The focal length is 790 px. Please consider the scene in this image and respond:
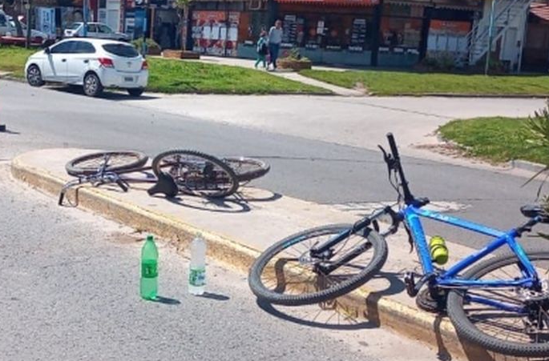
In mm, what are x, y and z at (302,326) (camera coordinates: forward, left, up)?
(4983, -154, -881)

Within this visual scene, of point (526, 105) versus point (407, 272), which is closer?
point (407, 272)

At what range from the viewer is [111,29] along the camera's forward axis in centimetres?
4103

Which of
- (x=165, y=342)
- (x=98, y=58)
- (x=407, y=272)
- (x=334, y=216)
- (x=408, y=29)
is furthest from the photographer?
(x=408, y=29)

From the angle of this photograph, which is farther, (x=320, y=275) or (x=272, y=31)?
(x=272, y=31)

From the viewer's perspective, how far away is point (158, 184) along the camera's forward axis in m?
7.31

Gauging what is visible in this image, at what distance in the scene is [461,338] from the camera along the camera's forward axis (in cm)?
457

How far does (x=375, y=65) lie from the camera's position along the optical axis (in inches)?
1445

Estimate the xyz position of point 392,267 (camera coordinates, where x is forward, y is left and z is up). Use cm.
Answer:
(584, -80, -60)

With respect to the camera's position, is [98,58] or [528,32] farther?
[528,32]

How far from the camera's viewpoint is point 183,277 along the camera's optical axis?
5646 mm

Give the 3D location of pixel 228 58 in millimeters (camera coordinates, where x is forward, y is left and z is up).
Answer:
(38265, 2208, 5967)

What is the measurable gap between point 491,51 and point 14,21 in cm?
2354

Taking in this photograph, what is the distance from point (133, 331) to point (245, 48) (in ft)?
112

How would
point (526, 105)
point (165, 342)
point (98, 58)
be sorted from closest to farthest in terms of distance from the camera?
point (165, 342) → point (98, 58) → point (526, 105)

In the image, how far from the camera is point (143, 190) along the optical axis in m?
7.53

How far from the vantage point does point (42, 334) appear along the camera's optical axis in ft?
14.5

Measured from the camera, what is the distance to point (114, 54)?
765 inches

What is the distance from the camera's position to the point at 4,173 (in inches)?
335

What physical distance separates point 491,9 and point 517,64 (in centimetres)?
531

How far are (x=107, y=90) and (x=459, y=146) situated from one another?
9765 millimetres

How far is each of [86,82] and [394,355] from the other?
1642 cm

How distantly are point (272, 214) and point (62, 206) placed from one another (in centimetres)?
198
